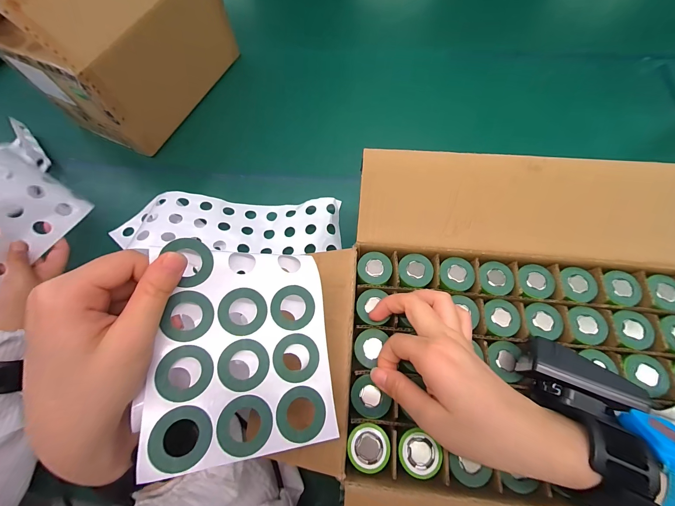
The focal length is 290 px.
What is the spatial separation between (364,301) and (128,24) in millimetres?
522

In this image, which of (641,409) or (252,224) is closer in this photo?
(641,409)

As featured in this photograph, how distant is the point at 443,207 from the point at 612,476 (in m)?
0.209

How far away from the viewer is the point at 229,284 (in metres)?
0.197

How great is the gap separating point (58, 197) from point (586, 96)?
2.957ft

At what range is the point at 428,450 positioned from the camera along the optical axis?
0.222 metres

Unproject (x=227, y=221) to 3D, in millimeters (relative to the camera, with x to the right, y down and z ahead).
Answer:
(-169, -48, 447)

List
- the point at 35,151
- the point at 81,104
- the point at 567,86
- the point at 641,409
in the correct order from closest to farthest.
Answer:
the point at 641,409, the point at 81,104, the point at 35,151, the point at 567,86

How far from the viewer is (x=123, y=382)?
15.6 cm

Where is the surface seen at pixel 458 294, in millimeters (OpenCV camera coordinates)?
(110, 38, 265)

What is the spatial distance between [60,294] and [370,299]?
209mm

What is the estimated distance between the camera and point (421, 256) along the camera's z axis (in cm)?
27.9

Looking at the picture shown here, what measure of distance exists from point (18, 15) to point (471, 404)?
0.598m

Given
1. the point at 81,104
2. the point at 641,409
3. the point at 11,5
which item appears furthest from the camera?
the point at 81,104

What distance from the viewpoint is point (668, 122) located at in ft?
1.694

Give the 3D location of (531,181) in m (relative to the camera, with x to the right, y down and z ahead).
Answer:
(0.182, -0.068, 0.274)

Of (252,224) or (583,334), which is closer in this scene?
(583,334)

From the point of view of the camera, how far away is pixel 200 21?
0.493 m

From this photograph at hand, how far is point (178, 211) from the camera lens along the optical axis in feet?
1.431

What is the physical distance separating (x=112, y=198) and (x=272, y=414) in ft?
1.750

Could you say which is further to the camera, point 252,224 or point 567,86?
point 567,86

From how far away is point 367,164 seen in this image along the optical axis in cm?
28.6

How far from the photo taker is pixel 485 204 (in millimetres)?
275
